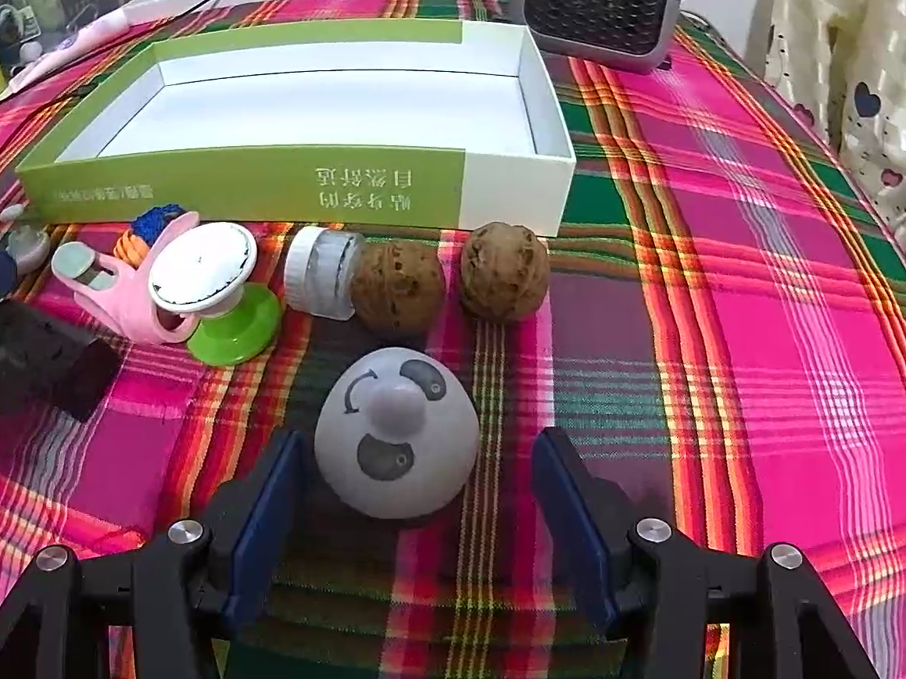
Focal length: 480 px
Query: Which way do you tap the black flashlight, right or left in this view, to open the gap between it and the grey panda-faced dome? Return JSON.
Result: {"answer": "left"}
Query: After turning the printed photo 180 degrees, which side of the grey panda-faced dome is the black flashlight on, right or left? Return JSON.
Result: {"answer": "right"}
